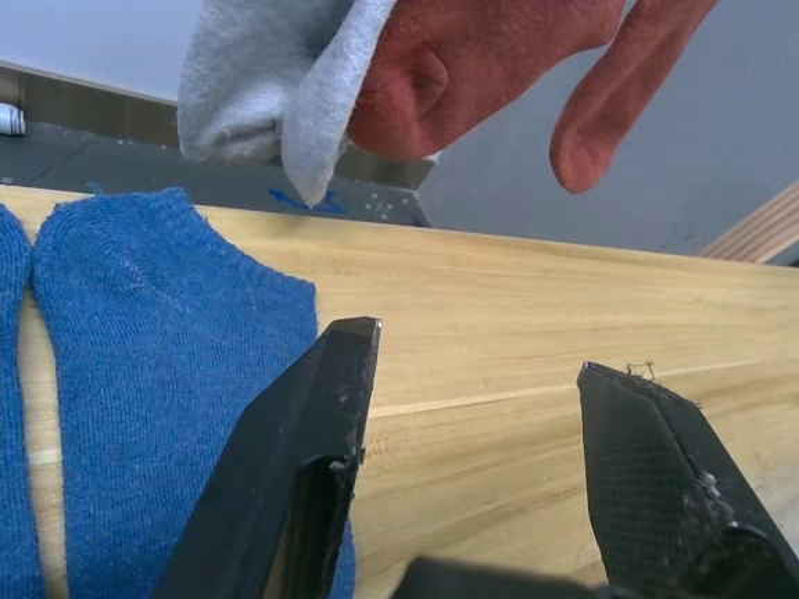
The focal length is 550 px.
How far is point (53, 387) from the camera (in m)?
0.162
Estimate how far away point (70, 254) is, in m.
0.172
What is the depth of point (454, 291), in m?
0.306
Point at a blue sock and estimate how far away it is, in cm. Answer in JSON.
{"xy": [171, 326], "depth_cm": 18.5}
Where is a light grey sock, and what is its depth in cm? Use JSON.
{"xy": [275, 68], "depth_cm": 19.1}
